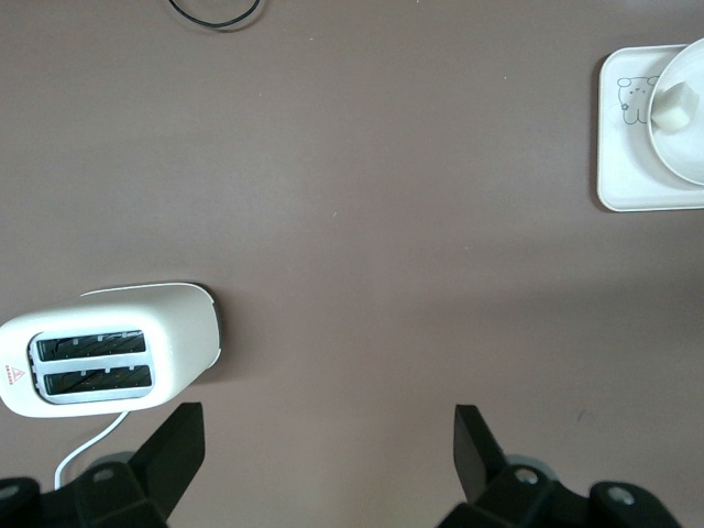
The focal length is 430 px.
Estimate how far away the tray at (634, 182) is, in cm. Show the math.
True size: about 22.1 cm
Edge pixels: (644, 48), (651, 209)
Size in the image = sqrt((651 - 644)^2 + (209 - 48)^2) = 161 px
Distance from the camera = focal length * true size / size in the image = 430 * 22.1 / 161 = 59.0 cm
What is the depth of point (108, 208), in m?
0.627
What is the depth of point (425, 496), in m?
0.668
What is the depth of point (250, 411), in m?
0.658
